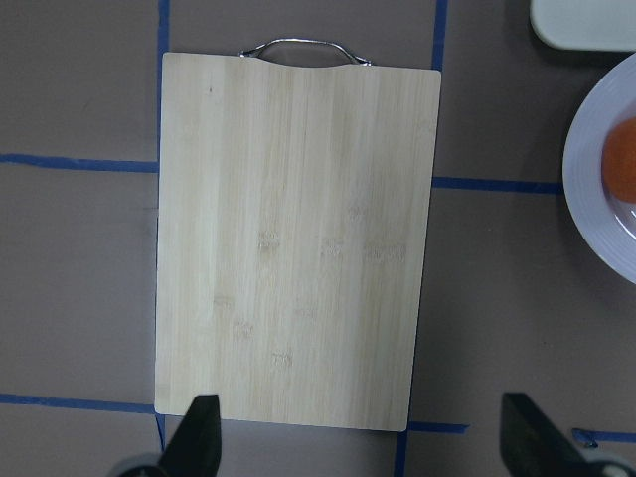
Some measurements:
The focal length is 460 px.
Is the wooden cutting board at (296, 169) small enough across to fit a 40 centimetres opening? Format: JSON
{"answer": true}
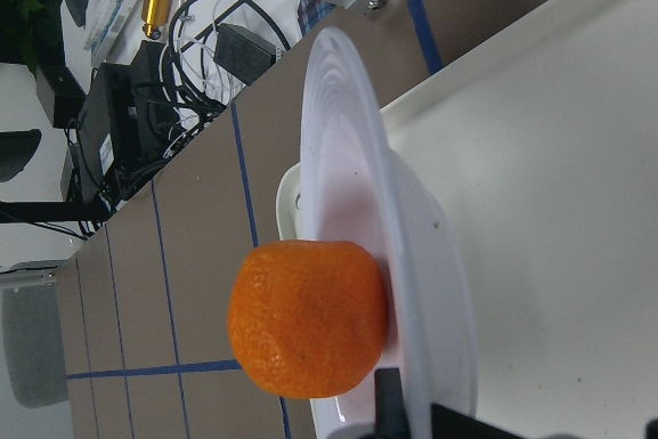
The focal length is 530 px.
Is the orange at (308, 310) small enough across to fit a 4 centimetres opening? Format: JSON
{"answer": false}
